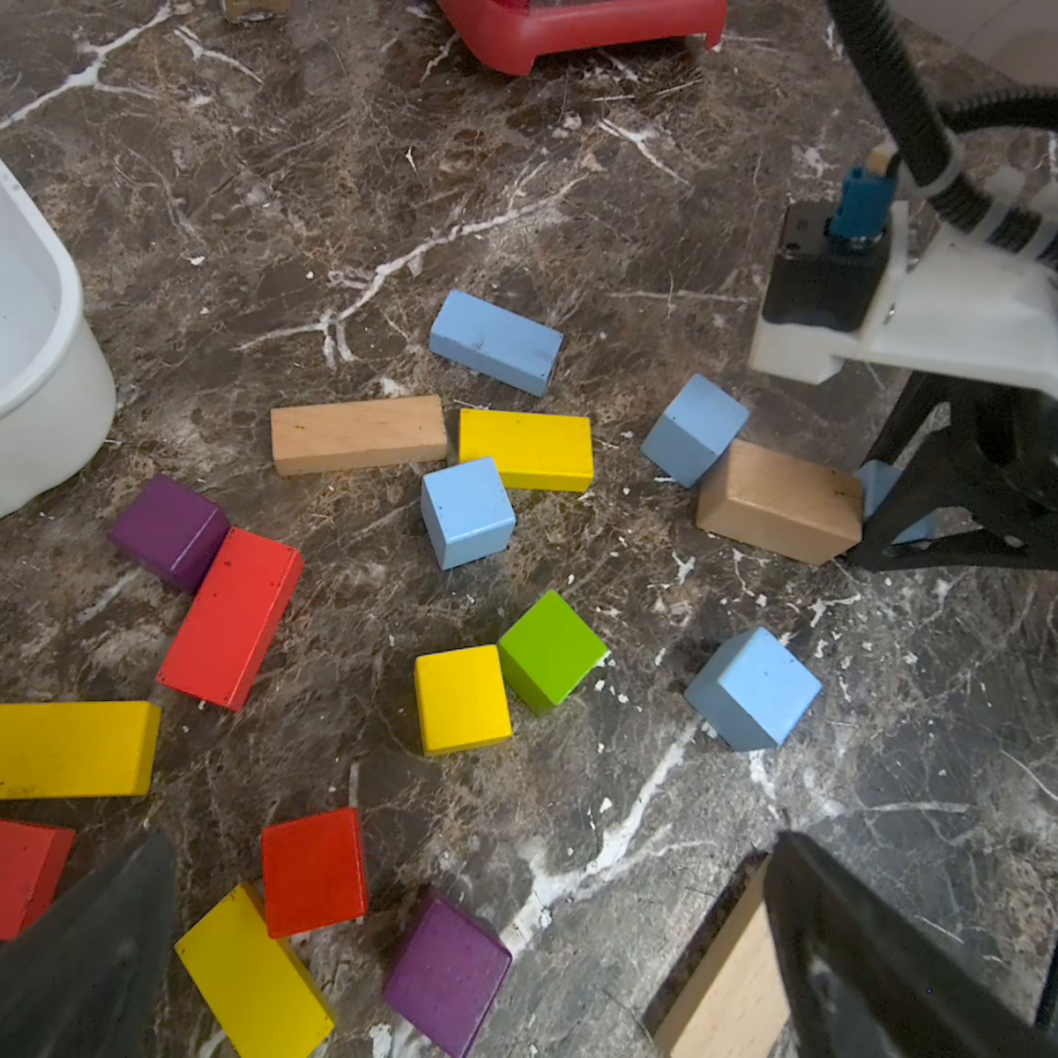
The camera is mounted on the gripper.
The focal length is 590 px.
The blue brick at [480, 336], compared to the yellow block at [51, 747], appears on the right side in the image.
For the yellow block at [51, 747] versus the blue brick at [480, 336] in the camera frame, the vertical direction is down.
